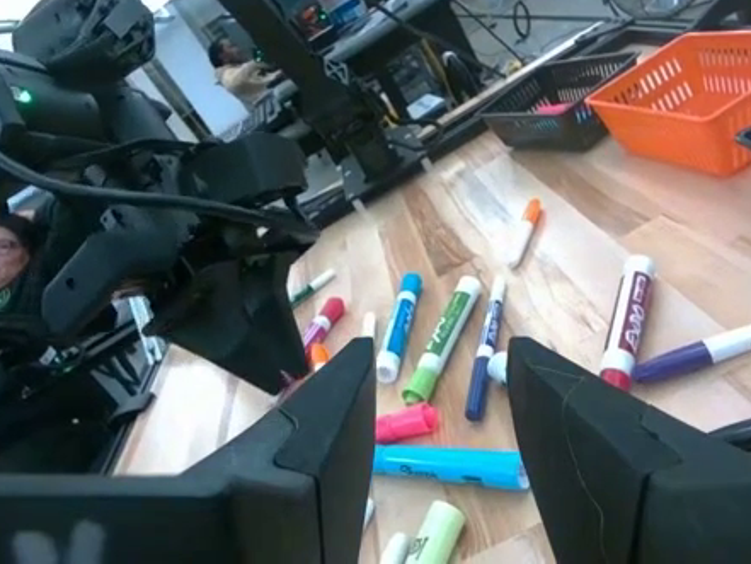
If the blue marker at (389, 362) were picked up and set down at the orange marker at (532, 213), it would have traveled across the image to the right.
Measured along the camera's axes, the move that sends the blue marker at (389, 362) to where the navy-and-white marker at (733, 343) is comes to 16.9 cm right, 3.4 cm up and 13.6 cm back.
Judged by distance to the camera, the orange marker at (532, 213) versus the navy-and-white marker at (733, 343) is farther.
For the blue marker at (389, 362) versus the orange marker at (532, 213) in the camera frame, the vertical direction is down.
